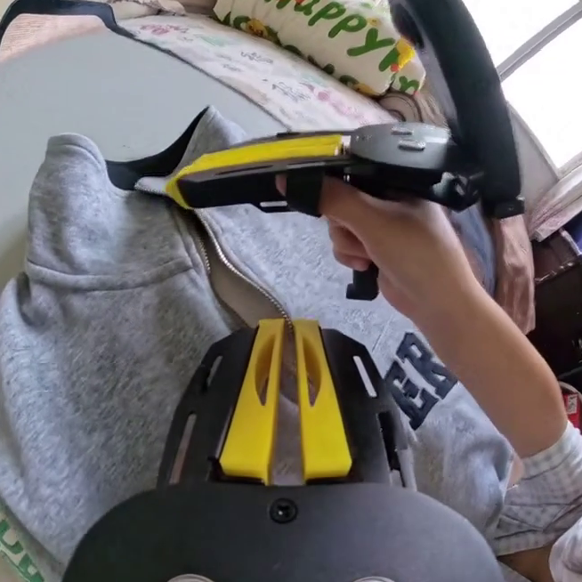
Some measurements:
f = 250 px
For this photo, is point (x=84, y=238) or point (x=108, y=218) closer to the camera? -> Looks like point (x=84, y=238).
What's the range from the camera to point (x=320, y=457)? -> 5.8 cm, roughly.
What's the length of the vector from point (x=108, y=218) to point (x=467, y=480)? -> approx 48.8 cm
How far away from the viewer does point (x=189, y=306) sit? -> About 17.5 cm.
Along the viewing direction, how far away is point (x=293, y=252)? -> Somewhere near 23.7 cm.
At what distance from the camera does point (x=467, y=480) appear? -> 22.1 cm, roughly.
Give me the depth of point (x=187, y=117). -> Roughly 29.1 cm from the viewpoint.
